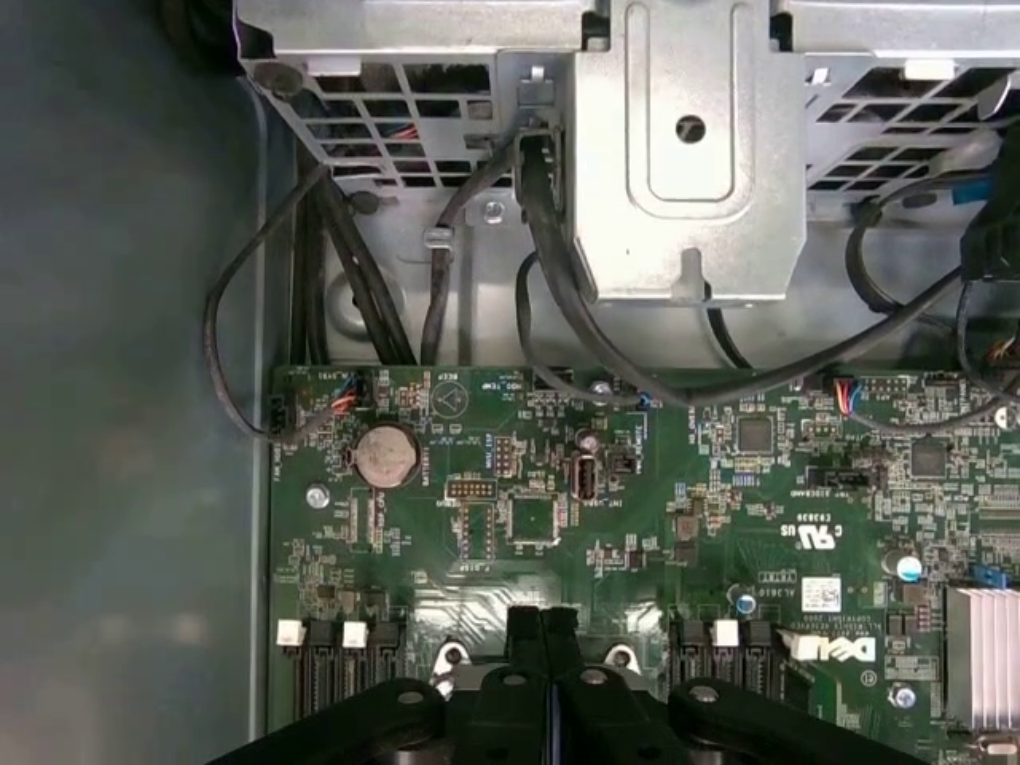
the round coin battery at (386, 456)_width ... 2.2 cm
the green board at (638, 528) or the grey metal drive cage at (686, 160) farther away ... the green board
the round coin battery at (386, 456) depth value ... 20.6 cm
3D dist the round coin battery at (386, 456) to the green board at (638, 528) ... 8.6 cm
